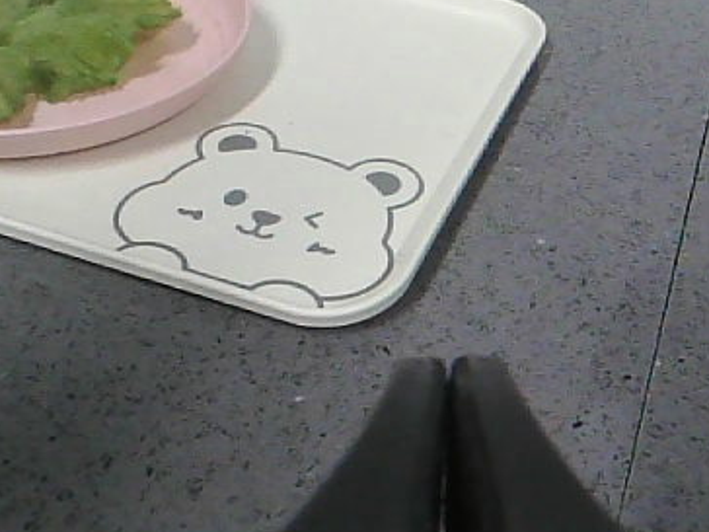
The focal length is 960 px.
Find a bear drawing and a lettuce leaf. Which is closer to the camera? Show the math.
Bear drawing: pixel (289, 227), depth ≈ 39.1 cm
Lettuce leaf: pixel (51, 32), depth ≈ 44.6 cm
Comparison: 39.1 < 44.6
Closer to the camera: bear drawing
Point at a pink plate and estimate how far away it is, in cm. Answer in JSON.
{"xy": [172, 71], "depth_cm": 46.8}
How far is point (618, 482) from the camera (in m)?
0.308
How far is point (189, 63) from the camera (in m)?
0.475
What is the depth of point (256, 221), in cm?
39.2
